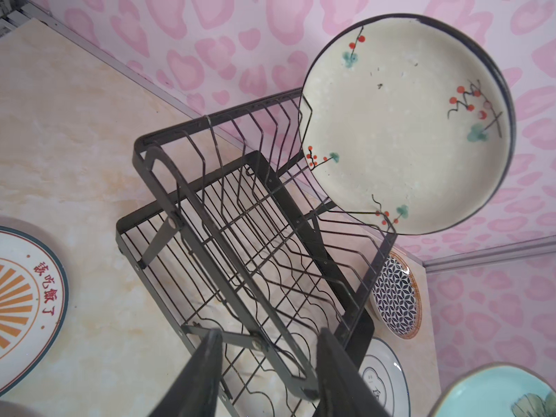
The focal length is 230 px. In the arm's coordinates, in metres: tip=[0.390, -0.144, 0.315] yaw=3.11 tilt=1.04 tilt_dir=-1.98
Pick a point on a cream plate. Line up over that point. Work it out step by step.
Cream plate: pixel (4, 275)
Where the gripper would land: (151, 334)
Offset right in the picture ≈ -0.169 m
Offset up in the picture ≈ 0.057 m
Picture right, in the arm's axes = (cos(yaw), sin(yaw)) = (cos(3.11), sin(3.11)) = (-1.000, 0.032)
Picture up, in the arm's axes = (-sin(yaw), cos(yaw)) = (-0.032, -1.000)
Move = offset right × picture right + offset up × picture up = -0.169 × (-1.000, 0.032) + 0.057 × (-0.032, -1.000) = (0.167, -0.062) m
Target = tip + move = (0.390, -0.144) + (0.167, -0.062) = (0.557, -0.206) m
Length of the move = √(0.167² + (-0.062)²) = 0.178 m
Lined up before moving (within 0.02 m)? 0.178 ≥ 0.02, so no
